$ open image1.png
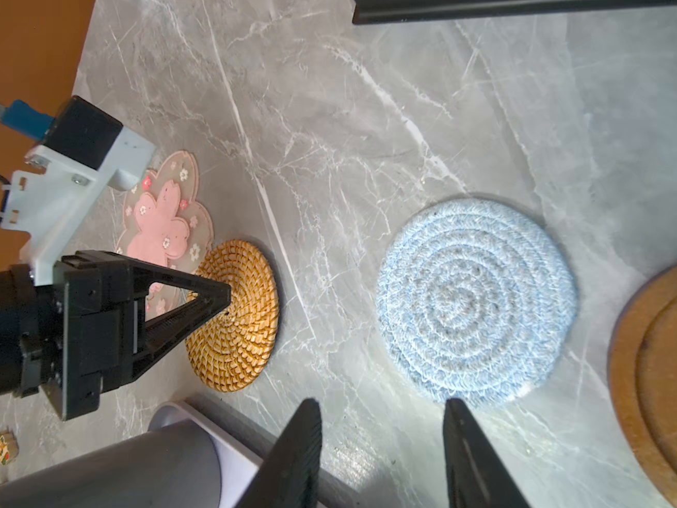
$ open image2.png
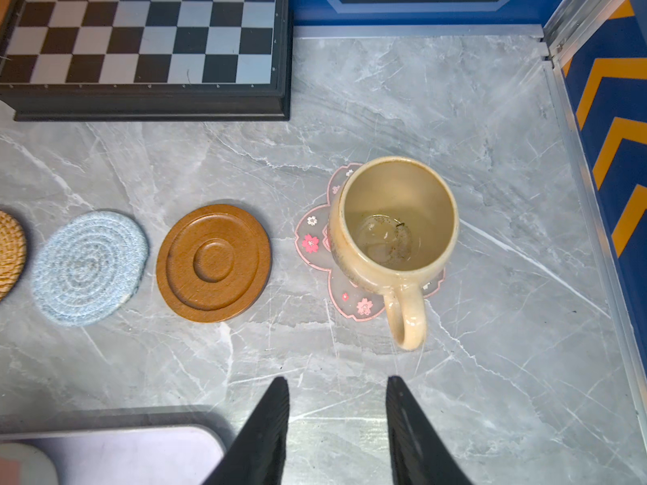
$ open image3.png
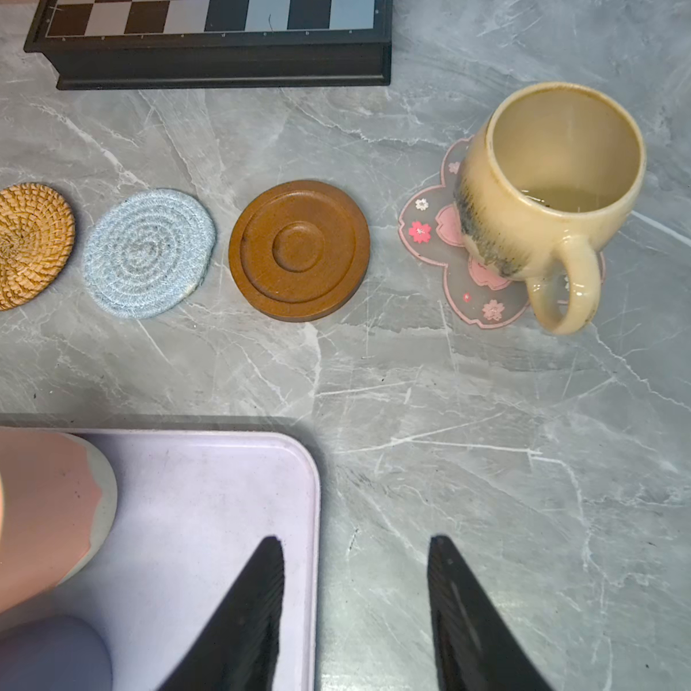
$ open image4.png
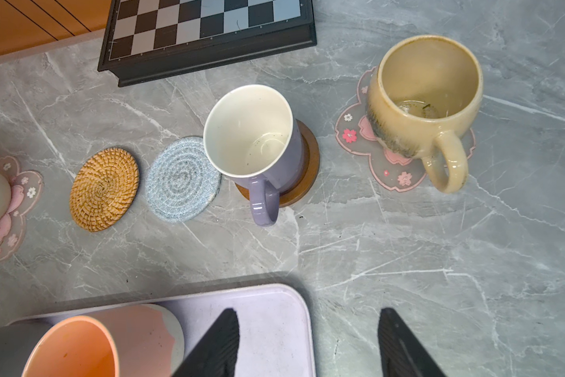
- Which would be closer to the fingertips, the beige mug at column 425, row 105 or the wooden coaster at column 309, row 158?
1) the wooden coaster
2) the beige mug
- 1)
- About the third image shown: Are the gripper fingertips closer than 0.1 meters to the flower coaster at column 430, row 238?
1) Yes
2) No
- 2)
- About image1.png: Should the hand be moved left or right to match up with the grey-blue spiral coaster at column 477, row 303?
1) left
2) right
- 2)
